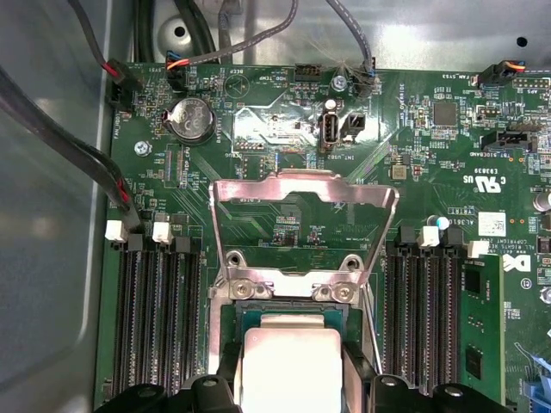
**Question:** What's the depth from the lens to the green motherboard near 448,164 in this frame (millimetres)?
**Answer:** The depth is 164 millimetres.

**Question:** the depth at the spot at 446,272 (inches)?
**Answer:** I'd estimate 6.1 inches.

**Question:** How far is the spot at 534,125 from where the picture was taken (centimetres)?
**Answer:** Close to 16.1 centimetres.

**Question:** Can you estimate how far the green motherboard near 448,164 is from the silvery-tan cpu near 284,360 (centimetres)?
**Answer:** About 11.9 centimetres apart.

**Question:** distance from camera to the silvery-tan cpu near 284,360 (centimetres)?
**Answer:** Maybe 14.4 centimetres.

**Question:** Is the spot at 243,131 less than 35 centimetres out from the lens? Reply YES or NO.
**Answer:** YES

